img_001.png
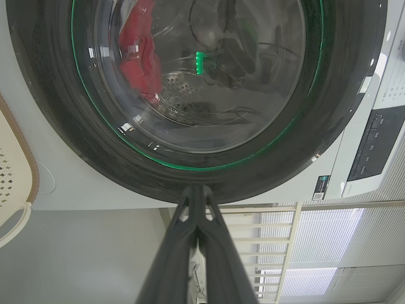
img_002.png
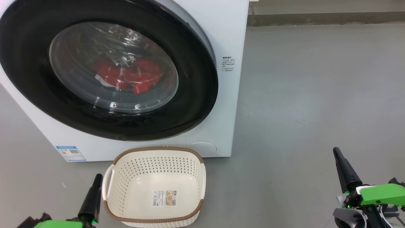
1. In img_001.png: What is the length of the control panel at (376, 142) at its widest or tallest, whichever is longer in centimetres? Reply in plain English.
The estimated length of the control panel at (376, 142) is 13.1 centimeters.
